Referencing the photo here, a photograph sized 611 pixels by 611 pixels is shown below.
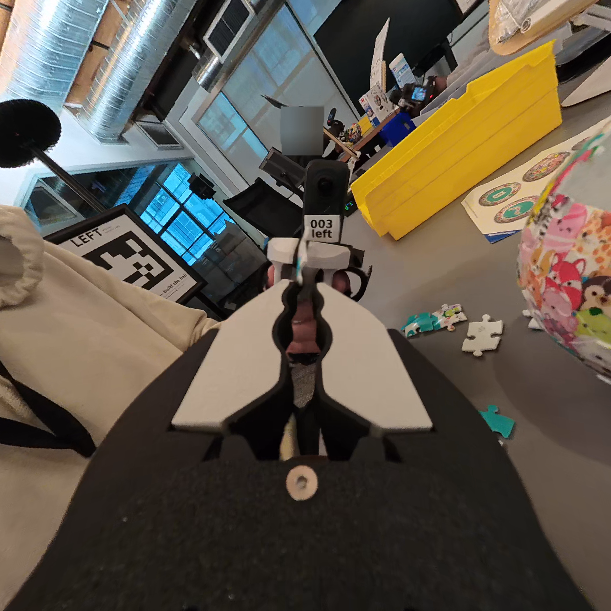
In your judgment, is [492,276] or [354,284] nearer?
[492,276]

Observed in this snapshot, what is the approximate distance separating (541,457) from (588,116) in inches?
17.93

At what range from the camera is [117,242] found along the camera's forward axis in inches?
26.56

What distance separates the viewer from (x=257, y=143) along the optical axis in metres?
4.74

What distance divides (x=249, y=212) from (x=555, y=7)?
114.9 centimetres

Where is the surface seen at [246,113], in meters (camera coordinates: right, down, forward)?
(-1.041, -3.370, 4.498)

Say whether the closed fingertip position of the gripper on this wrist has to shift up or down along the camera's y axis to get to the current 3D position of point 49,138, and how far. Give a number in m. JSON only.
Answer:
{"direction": "up", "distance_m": 0.885}

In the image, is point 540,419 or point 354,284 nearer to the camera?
point 540,419

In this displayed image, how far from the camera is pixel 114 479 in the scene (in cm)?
5.2

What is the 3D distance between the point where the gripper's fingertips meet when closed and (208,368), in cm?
7.7

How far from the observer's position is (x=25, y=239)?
26.7cm

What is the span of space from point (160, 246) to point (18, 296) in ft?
1.75

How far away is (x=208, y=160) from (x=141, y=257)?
487.9cm

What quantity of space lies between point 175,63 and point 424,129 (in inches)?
197.92

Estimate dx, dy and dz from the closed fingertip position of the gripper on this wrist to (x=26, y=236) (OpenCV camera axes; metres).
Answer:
(-0.292, -0.062, 0.126)

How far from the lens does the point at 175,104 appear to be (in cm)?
416.1

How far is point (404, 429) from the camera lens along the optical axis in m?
0.06

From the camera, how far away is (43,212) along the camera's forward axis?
3004 millimetres

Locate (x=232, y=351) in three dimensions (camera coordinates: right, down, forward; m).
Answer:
(-0.024, 0.015, 0.083)

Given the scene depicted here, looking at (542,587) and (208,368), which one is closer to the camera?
(542,587)

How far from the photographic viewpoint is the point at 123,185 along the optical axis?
4.06 meters

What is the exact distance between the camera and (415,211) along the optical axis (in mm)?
427

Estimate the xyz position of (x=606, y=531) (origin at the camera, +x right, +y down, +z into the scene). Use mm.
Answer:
(128, 96, 109)

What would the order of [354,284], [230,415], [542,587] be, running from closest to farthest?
[542,587] → [230,415] → [354,284]

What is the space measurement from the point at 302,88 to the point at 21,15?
11.224 feet

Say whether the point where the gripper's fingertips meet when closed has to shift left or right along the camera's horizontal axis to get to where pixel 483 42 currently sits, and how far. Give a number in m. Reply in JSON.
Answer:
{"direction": "right", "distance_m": 0.612}

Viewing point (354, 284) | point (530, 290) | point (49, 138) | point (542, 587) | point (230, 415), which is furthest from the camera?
point (49, 138)
